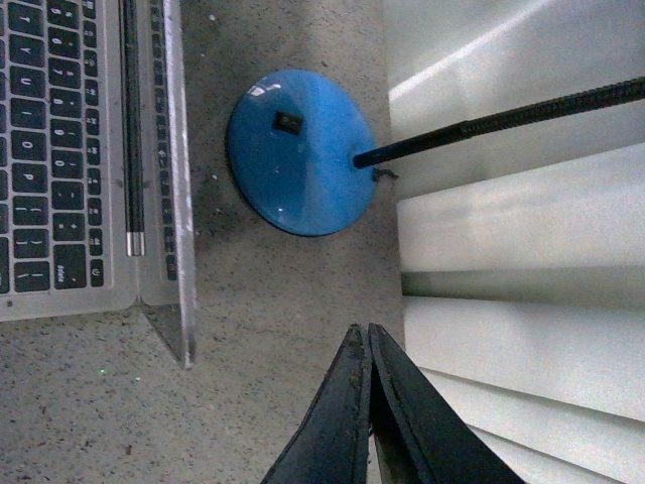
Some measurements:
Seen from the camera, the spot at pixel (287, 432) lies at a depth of 31.5 cm.
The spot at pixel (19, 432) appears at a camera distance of 22.4 cm.
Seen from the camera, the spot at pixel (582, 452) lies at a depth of 24.5 cm.
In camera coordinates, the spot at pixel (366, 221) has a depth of 37.7 cm.
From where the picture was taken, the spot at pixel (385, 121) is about 40.2 cm away.
